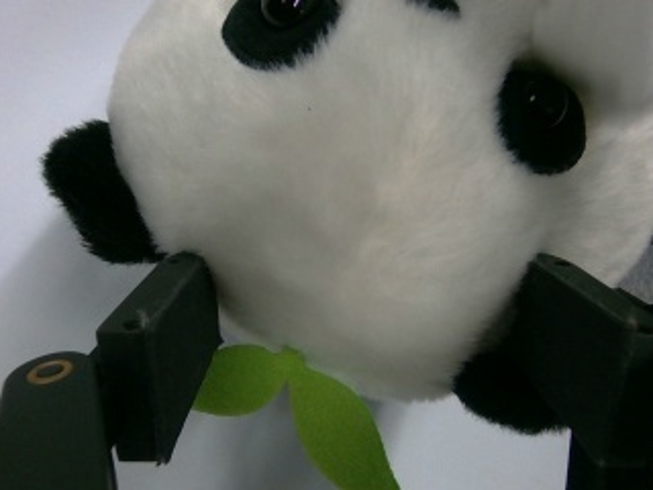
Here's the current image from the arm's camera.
| sensor-to-spot at pixel [496, 227] distance | 0.098 m |
| the spot at pixel [572, 172] z-depth | 0.098 m |
| distance between the spot at pixel [539, 448] and the spot at pixel [223, 127] | 0.155 m |
